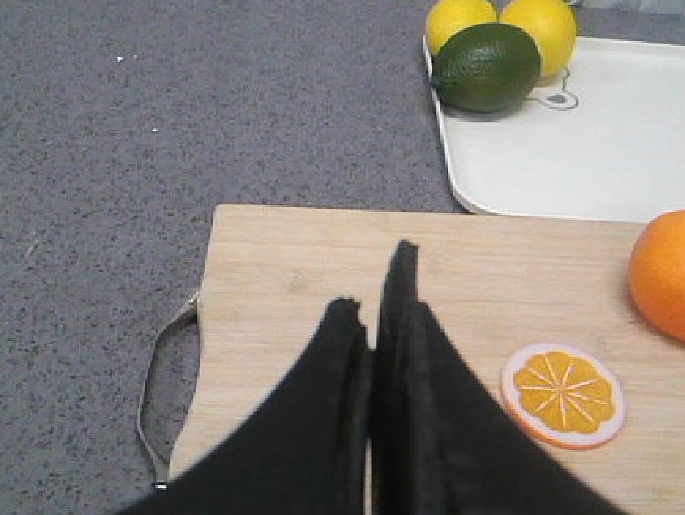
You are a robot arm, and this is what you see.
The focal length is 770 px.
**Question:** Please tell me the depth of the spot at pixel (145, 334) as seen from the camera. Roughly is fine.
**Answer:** The range from the camera to the spot at pixel (145, 334) is 39 cm.

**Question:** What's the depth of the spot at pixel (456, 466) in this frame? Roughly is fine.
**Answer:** From the look of it, the spot at pixel (456, 466) is 8 cm from the camera.

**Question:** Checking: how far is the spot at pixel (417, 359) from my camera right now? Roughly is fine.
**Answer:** Measured from the camera, the spot at pixel (417, 359) is 10 cm away.

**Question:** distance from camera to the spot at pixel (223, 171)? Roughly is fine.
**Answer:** The spot at pixel (223, 171) is at a depth of 49 cm.

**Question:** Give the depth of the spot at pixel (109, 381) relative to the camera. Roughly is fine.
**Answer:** The spot at pixel (109, 381) sits 37 cm from the camera.

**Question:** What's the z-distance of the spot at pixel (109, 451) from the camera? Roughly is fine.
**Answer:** The camera depth at the spot at pixel (109, 451) is 34 cm.

